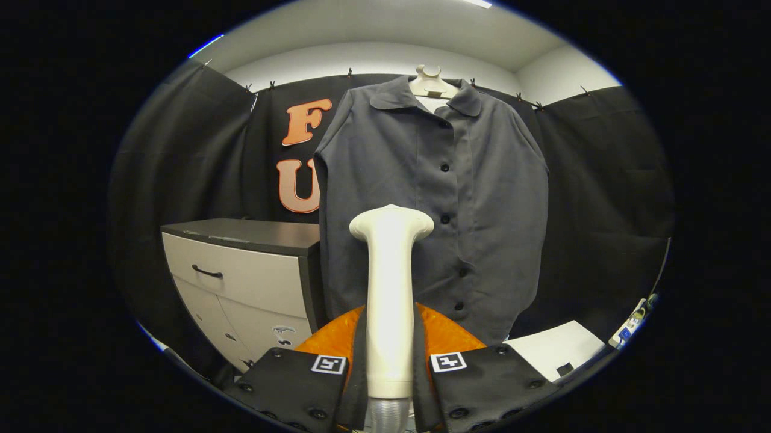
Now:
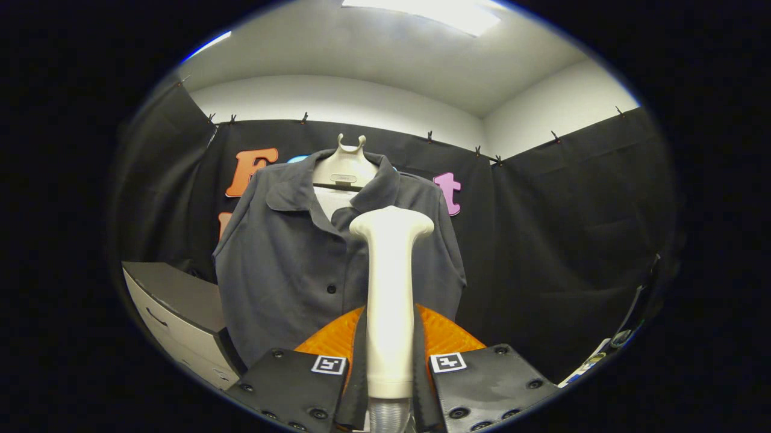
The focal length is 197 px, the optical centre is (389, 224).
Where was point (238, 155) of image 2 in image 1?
[289, 110]
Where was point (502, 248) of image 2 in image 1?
[555, 187]
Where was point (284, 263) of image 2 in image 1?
[397, 149]
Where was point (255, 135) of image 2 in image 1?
[301, 93]
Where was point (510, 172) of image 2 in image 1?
[552, 116]
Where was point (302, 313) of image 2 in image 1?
[417, 194]
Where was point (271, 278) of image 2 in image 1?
[385, 163]
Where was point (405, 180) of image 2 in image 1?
[482, 95]
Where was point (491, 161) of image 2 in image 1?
[533, 106]
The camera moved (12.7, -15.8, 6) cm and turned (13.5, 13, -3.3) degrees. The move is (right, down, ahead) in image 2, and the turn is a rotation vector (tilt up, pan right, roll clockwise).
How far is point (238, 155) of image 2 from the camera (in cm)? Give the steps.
In image 1: (289, 110)
Lens distortion: too large to triangulate
Estimated depth ≈ 90.9 cm
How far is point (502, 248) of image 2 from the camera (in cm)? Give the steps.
In image 1: (555, 187)
Lens distortion: too large to triangulate
Estimated depth ≈ 119.8 cm
